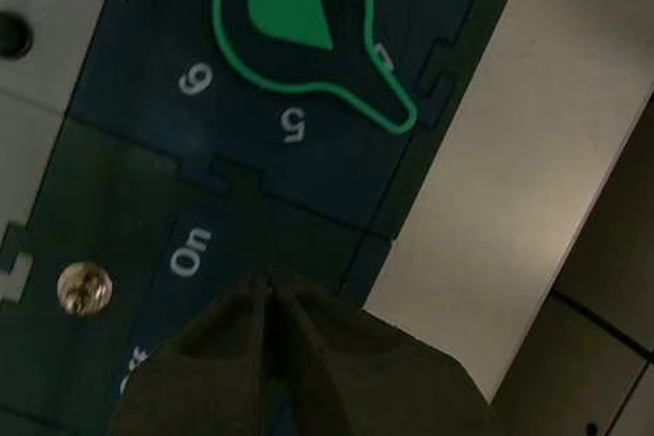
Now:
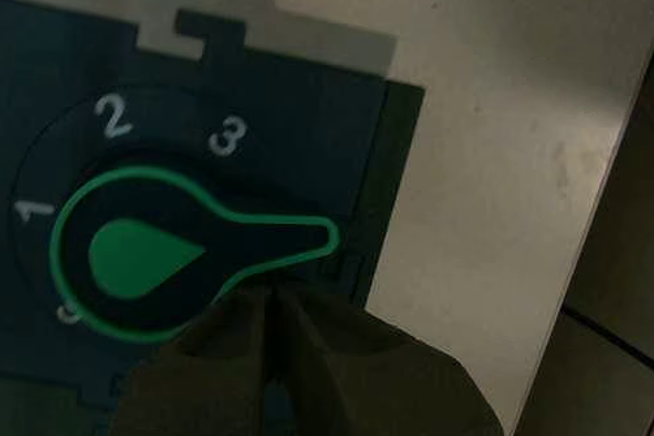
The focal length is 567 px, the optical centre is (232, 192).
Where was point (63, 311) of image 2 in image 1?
[185, 81]
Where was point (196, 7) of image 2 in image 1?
out of view
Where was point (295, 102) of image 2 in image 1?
out of view
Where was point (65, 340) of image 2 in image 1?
[182, 112]
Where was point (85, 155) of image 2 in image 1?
out of view
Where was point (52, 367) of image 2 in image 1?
[162, 135]
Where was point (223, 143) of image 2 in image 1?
out of view
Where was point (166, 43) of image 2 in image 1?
out of view
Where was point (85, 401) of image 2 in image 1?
[183, 175]
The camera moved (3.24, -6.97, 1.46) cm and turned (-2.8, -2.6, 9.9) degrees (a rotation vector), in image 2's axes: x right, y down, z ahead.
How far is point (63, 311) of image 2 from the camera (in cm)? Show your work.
In image 1: (185, 81)
Lens distortion: small
Without the rotation = (185, 81) rotated by (2.8, 2.6, -9.9) degrees = (189, 60)
Disparity in y = 60 − 311 = -251 px
Pixels from centre = 60 − 192 = -132 px
Depth = (focal length × move down − pixels from centre × move ahead) ÷ disparity = (567 × (-6.97) − (-132) × 1.46) ÷ (-251) = (-3951.99 − (-192.72)) ÷ (-251) = -3759.27 ÷ (-251) = 15.0 cm
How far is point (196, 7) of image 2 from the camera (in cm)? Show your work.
In image 1: out of view, so can't triangulate
Depth by eye ≈ 13.1 cm
